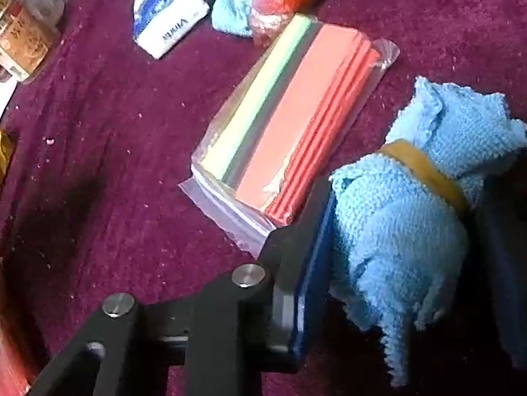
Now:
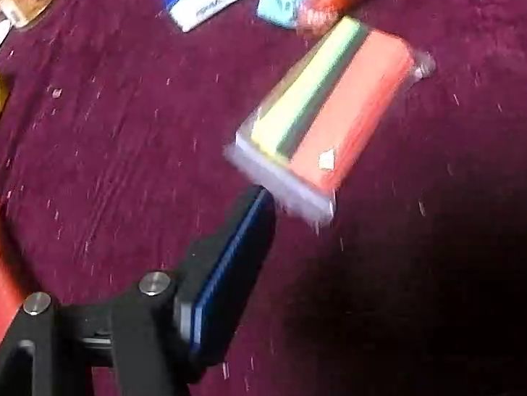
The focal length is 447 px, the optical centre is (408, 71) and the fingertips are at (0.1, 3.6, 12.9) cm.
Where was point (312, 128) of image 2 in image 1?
[258, 148]
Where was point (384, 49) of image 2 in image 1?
[336, 45]
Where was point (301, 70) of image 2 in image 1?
[250, 84]
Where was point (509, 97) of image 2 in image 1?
[495, 78]
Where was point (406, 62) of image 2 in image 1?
[365, 56]
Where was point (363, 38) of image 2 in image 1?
[313, 35]
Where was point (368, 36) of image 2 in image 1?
[319, 32]
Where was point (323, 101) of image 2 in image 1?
[269, 116]
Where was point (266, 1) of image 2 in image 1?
[219, 12]
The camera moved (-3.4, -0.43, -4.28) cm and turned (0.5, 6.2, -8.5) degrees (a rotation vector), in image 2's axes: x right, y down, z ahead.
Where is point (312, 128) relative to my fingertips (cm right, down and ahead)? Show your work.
Match in image 1: (258, 148)
Lens distortion: small
Corrected for the turn = (258, 148) rotated by (-0.5, -6.2, 8.5) degrees = (191, 128)
Shift in x = 191 − 312 = -121 px
Pixels from centre = 191 − 408 = -217 px
Depth = (focal length × move right − pixels from centre × move ahead) / shift = (447 × (-3.4) − (-217) × (-4.28)) / (-121) = (-1519.8 − 928.76) / (-121) = -2448.56 / (-121) = 20.2 cm
Right of the camera ≈ -4.5 cm
Down from the camera ≈ 2.6 cm
Offset = (right, down, depth) − fingertips = (-4.5, 2.6, 20.2) − (0.1, 3.6, 12.9) = (-4.6, -1.0, 7.3) cm
Between the fingers? no
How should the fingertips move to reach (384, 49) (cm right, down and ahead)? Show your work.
Match in image 1: (336, 45)
Lens distortion: small
Corrected for the turn = (336, 45) rotated by (-0.5, -6.2, 8.5) degrees = (290, 34)
Shift in x = 290 − 384 = -94 px
Pixels from centre = 290 − 408 = -118 px
Depth = (focal length × move right − pixels from centre × move ahead) / shift = (447 × (-3.4) − (-118) × (-4.28)) / (-94) = (-1519.8 − 505.04) / (-94) = -2024.84 / (-94) = 21.5 cm
Right of the camera = (x − centre x) × depth / focal length = (384 − 408) × 21.5 / 447 = -1.2 cm
Down from the camera = (y − centre y) × depth / focal length = (49 − 71) × 21.5 / 447 = -1.1 cm
Offset = (right, down, depth) − fingertips = (-1.2, -1.1, 21.5) − (0.1, 3.6, 12.9) = (-1.3, -4.7, 8.6) cm
Between the fingers? no
